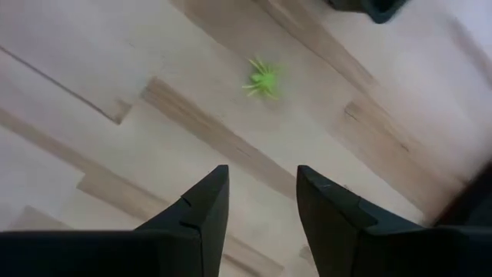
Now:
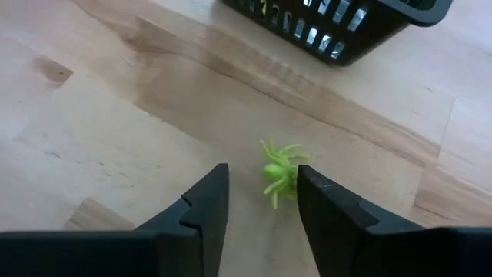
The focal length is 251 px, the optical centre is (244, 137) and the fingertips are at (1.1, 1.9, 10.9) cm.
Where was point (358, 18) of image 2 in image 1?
out of view
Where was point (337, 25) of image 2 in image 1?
out of view
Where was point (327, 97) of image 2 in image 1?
[318, 30]
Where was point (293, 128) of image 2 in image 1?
[288, 50]
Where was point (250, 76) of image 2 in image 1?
[269, 4]
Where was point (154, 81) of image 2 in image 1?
out of view
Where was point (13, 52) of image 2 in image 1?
out of view
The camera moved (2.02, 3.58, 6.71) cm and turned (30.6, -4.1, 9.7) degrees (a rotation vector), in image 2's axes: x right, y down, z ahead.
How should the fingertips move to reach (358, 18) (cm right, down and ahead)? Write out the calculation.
Match in image 1: out of view, so can't triangulate
Depth by eye: about 9.3 cm
Right of the camera = (x - centre x) * depth / focal length = (358 - 244) * 9.3 / 251 = 4.2 cm
Down from the camera = (y - centre y) * depth / focal length = (18 - 137) * 9.3 / 251 = -4.4 cm
Offset = (right, down, depth) - fingertips = (4.2, -4.4, 9.3) - (1.1, 1.9, 10.9) = (3.1, -6.3, -1.6) cm
Is that point where the fingertips would close? no
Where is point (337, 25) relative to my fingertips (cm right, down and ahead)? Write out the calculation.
Match in image 1: out of view, so can't triangulate
Depth by eye: about 10.2 cm
Right of the camera = (x - centre x) * depth / focal length = (337 - 244) * 10.2 / 251 = 3.8 cm
Down from the camera = (y - centre y) * depth / focal length = (25 - 137) * 10.2 / 251 = -4.6 cm
Offset = (right, down, depth) - fingertips = (3.8, -4.6, 10.2) - (1.1, 1.9, 10.9) = (2.7, -6.5, -0.7) cm
Is that point where the fingertips would close? no
